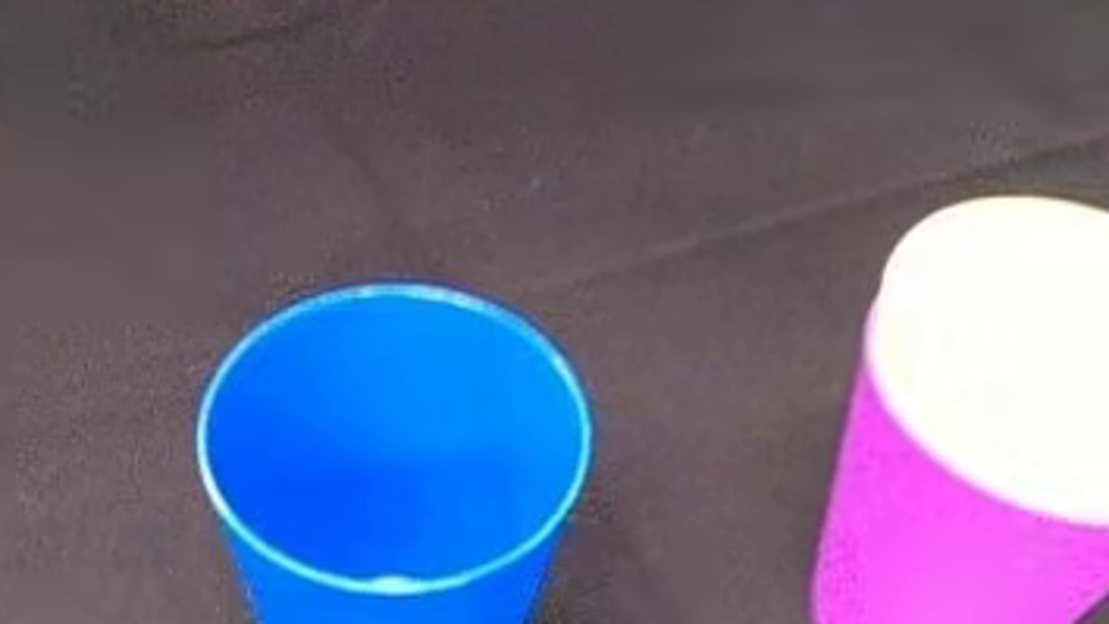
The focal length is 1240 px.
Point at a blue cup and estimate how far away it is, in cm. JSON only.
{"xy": [393, 428], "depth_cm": 24.4}
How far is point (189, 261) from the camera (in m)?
0.347
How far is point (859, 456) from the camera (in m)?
0.226
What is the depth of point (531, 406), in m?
0.223
